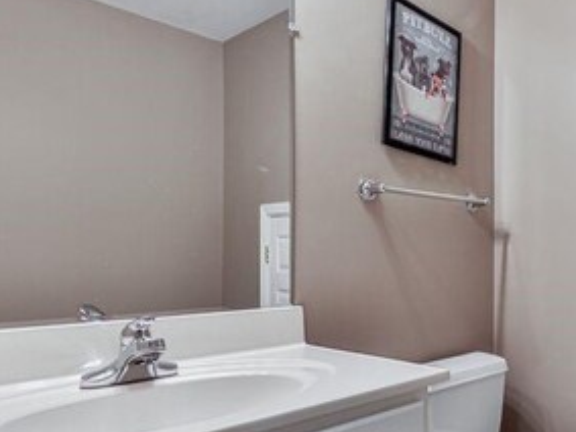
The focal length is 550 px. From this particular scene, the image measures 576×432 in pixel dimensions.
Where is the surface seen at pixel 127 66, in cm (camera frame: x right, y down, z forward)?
(-31, -31, 132)

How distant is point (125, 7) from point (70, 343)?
27.9 inches

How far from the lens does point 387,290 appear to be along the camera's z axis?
63.2 inches

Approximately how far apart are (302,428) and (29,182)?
718mm

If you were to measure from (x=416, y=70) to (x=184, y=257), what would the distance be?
0.91m

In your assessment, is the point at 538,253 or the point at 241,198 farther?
the point at 538,253

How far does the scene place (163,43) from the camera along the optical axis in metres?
1.37

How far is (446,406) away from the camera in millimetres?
1453

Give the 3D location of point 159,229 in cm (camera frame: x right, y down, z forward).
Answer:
(-26, 4, 133)

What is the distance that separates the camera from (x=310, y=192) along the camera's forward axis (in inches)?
58.7

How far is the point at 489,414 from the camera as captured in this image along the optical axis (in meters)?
1.56

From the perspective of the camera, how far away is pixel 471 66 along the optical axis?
1904 mm

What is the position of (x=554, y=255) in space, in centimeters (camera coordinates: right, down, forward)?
(91, 13, 171)

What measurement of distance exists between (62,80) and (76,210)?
0.83ft

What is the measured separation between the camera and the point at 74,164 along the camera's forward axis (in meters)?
1.24

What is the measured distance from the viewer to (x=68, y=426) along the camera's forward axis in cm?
99

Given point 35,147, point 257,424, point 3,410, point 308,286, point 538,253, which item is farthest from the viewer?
point 538,253

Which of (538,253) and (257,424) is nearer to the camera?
(257,424)

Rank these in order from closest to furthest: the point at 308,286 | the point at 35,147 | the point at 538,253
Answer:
1. the point at 35,147
2. the point at 308,286
3. the point at 538,253

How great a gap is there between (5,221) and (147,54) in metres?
0.46

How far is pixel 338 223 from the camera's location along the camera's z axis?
153cm

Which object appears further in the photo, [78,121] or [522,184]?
[522,184]

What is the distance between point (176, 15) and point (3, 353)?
79 cm
